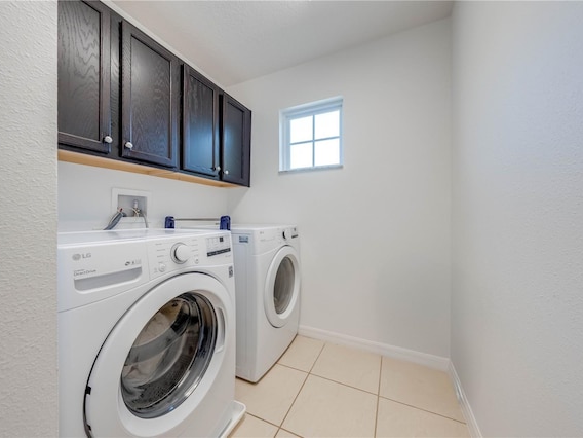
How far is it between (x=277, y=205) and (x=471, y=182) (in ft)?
4.28

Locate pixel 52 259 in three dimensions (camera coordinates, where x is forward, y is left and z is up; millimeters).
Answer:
(409, 436, -74)

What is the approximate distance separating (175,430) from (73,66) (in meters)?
1.43

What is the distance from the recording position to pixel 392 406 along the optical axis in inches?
43.3

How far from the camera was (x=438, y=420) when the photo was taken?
3.34 ft

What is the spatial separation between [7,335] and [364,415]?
1.32 metres

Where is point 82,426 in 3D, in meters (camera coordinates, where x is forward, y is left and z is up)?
(0.54, 0.50, -0.50)

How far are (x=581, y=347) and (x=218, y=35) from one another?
2192mm

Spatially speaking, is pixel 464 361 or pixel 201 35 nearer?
pixel 464 361

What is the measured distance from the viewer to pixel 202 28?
57.9 inches

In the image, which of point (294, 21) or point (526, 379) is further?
point (294, 21)

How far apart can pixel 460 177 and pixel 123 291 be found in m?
1.55

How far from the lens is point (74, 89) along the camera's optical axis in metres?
0.92

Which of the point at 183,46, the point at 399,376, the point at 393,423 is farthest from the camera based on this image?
the point at 183,46

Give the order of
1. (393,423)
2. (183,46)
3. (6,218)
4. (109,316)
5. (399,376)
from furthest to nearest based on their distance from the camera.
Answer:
1. (183,46)
2. (399,376)
3. (393,423)
4. (109,316)
5. (6,218)

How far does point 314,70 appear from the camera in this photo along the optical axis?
1747 mm

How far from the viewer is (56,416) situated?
41 centimetres

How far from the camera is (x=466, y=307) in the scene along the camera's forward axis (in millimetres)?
1048

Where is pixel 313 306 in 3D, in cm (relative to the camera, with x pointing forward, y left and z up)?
(173, -18, -70)

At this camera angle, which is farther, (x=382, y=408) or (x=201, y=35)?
(x=201, y=35)

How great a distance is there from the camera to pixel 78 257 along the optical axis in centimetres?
54

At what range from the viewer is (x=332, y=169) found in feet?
5.46

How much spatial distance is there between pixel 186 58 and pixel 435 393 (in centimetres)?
284
